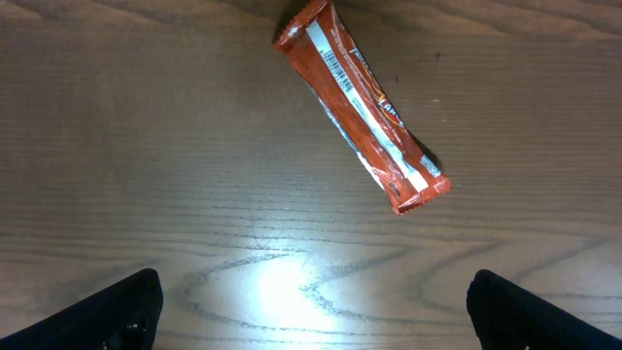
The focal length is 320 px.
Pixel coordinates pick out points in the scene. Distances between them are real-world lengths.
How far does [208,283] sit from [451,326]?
0.232 m

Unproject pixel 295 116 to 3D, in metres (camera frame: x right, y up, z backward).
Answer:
(-0.014, 0.046, -0.247)

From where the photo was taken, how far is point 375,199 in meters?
0.268

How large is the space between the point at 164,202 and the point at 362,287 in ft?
0.604

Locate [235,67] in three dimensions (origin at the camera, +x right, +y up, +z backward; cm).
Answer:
(-5.8, 8.0, -23.4)

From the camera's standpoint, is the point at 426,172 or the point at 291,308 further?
the point at 291,308

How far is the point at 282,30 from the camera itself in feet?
0.763

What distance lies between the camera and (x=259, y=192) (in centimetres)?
25.5

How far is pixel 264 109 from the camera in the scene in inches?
9.56

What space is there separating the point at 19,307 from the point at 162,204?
14.4 centimetres

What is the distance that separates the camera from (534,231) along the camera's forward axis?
0.293 m

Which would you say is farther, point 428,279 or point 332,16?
point 428,279

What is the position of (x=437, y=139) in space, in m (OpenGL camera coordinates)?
(0.104, 0.030, -0.264)

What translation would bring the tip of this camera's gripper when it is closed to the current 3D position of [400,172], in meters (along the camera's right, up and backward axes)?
(0.069, 0.036, -0.151)

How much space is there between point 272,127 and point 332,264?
129mm

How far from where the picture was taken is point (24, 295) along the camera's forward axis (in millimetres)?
250

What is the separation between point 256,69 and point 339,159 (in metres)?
0.095

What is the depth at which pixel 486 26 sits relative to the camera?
251mm

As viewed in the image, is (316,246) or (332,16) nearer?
(332,16)

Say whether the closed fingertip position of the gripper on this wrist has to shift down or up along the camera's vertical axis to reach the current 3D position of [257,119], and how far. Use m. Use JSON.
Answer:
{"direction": "up", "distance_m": 0.077}

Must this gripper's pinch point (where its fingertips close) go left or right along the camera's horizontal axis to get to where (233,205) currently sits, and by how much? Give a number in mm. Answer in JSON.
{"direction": "left", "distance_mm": 63}

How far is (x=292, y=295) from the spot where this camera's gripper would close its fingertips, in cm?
19.7

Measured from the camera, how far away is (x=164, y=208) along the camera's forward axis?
249 millimetres

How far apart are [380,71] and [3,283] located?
1.114ft

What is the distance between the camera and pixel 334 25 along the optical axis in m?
0.227
